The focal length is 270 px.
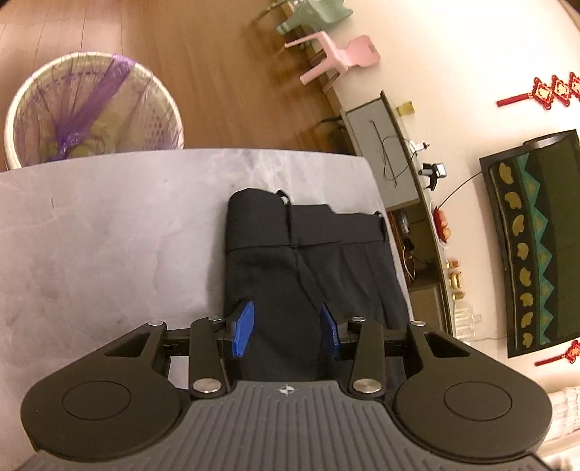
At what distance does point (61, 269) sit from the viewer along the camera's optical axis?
94mm

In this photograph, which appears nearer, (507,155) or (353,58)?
(507,155)

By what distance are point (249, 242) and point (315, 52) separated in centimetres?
218.7

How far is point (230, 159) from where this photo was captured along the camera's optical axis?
0.20 m

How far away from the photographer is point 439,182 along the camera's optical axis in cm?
152.5

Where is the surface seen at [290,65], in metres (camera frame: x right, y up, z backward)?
(0.022, 1.127, -1.495)

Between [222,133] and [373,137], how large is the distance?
89.2cm

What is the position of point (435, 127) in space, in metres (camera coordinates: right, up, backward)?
(0.973, 0.721, -1.452)

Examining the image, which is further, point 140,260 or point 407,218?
point 407,218

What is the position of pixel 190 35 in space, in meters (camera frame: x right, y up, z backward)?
(-0.411, 0.860, -0.845)

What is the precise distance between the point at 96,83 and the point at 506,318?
2.26 m

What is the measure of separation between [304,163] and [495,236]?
171.4 centimetres

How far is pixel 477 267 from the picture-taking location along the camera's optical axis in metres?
1.47

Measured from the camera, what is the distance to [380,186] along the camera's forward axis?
1.43 m

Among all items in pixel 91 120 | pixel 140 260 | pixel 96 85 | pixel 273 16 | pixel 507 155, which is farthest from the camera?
pixel 273 16

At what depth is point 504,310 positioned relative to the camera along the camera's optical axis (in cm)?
136.9

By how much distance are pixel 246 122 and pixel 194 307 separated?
39.96 inches

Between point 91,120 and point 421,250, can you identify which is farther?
point 421,250

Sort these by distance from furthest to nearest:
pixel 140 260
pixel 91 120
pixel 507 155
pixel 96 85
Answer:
pixel 507 155, pixel 91 120, pixel 96 85, pixel 140 260

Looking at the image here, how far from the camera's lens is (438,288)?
1.36 m

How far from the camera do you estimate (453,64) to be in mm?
1244

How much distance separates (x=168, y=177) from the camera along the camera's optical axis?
152 millimetres

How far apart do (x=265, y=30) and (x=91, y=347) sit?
6.254 feet
